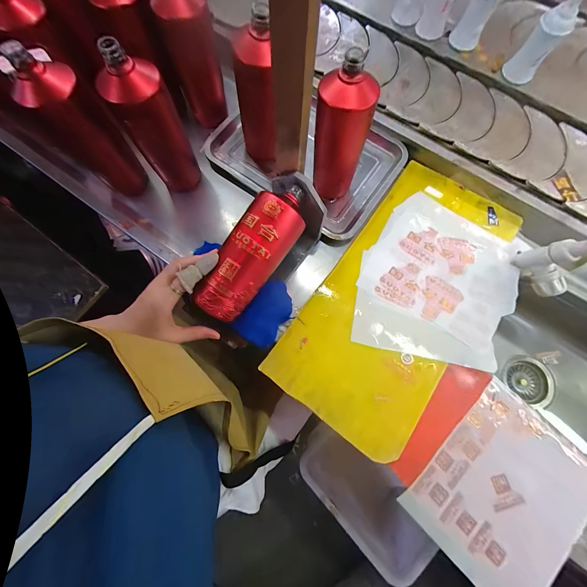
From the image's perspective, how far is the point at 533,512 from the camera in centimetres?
35.3

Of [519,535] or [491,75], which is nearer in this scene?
[519,535]

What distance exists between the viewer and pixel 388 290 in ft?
1.448

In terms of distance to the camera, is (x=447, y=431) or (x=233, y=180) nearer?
(x=447, y=431)

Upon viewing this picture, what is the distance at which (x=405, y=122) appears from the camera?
0.510m

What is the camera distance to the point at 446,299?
43.6 cm

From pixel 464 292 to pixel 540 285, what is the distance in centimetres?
11.4

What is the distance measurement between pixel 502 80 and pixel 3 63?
876 mm

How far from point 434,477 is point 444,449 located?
0.042 metres

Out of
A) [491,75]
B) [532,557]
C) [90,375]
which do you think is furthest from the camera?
[491,75]

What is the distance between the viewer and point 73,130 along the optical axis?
369mm

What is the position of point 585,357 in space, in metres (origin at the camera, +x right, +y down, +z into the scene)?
(0.581, 0.127, 0.498)

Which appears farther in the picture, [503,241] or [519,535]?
[503,241]

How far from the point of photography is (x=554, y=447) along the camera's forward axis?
0.380 meters

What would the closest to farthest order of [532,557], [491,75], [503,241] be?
[532,557], [503,241], [491,75]

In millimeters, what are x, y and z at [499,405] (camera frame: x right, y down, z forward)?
(325, 177, 395)

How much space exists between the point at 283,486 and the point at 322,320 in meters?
0.964

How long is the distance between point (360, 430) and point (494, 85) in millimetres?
740

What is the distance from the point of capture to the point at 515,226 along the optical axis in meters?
0.476

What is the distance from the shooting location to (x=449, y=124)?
0.523m

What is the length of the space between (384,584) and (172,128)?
1399mm

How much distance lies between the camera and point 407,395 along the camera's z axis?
1.274ft

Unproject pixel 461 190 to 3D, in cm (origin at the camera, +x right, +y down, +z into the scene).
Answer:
(34.2, -20.8, 50.8)
